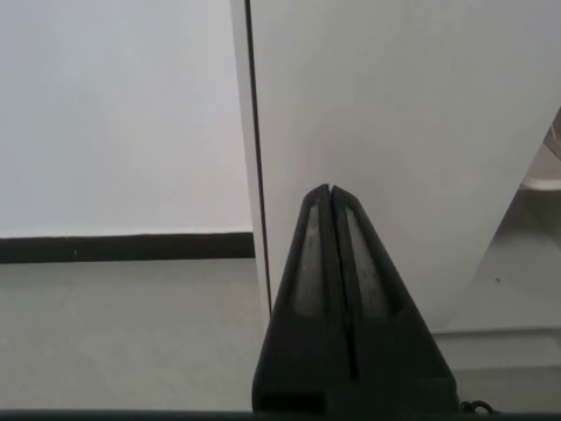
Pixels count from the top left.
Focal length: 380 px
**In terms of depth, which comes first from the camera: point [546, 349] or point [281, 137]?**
Point [281, 137].

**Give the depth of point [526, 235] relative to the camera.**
57.2 centimetres.

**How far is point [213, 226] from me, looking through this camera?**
65.9 centimetres.

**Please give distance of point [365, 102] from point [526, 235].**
47.0 centimetres.

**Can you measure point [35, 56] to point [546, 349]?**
80.5 centimetres.

